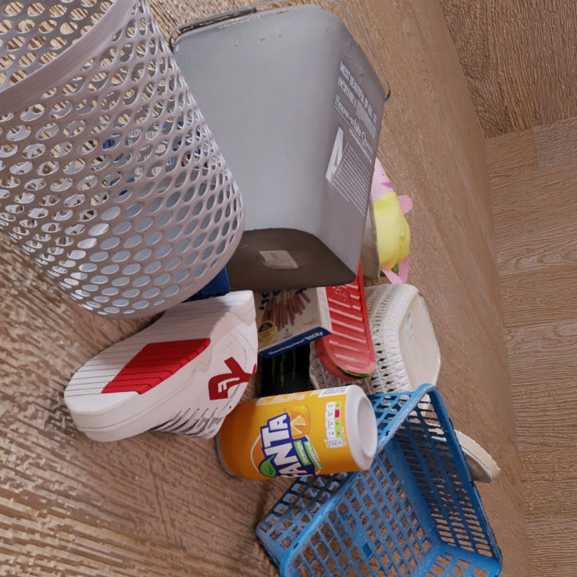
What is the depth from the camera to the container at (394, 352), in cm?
96.5
